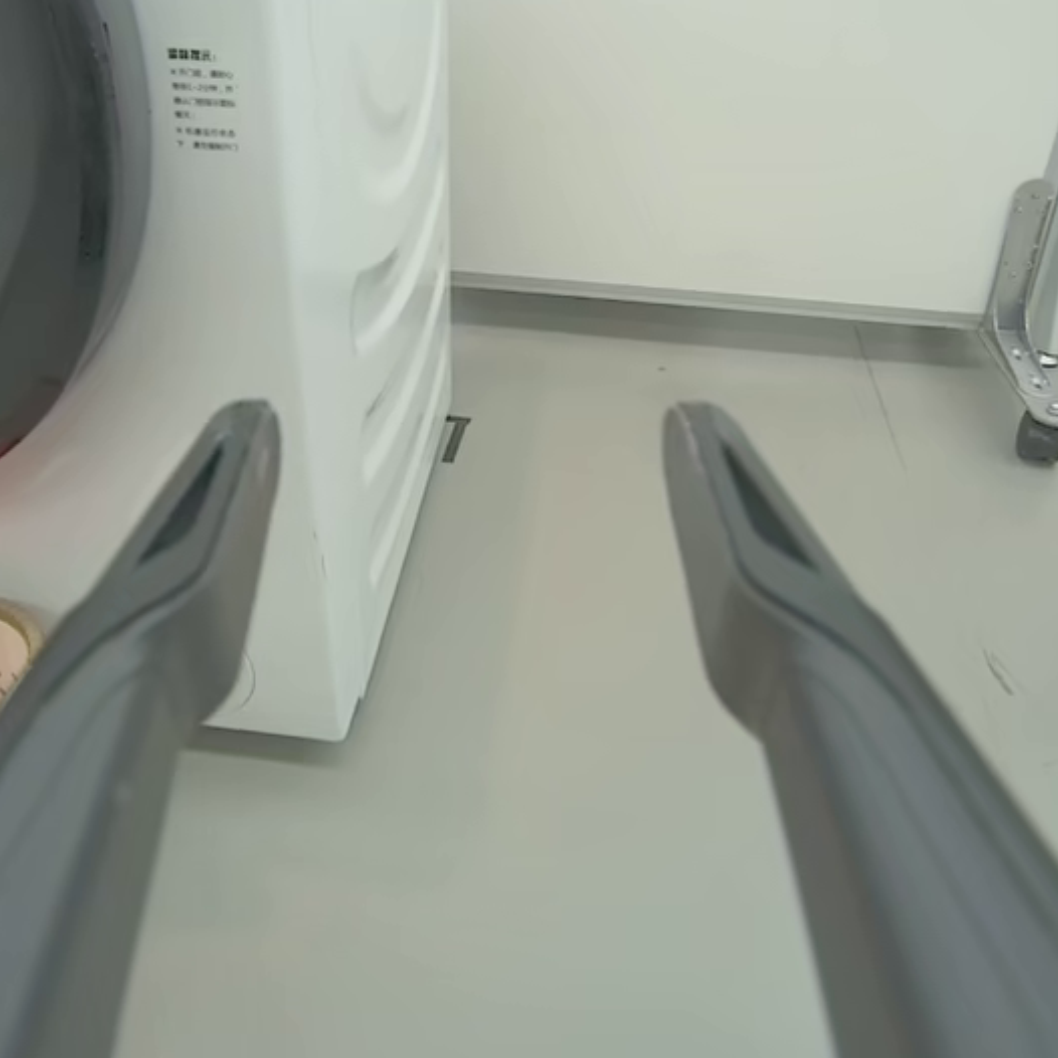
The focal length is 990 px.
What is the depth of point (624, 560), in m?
0.80
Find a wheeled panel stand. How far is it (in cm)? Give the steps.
Location: (1044, 425)
Edge pixels: (1013, 200), (1036, 462)
Size in the image = sqrt((1036 - 1013)**2 + (462 - 200)**2) = 263 px
Actual size ~ 24.5 cm
Depth = focal length * actual size / size in the image = 990 * 24.5 / 263 = 92.2 cm
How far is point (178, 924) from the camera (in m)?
0.54
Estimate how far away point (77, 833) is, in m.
0.07
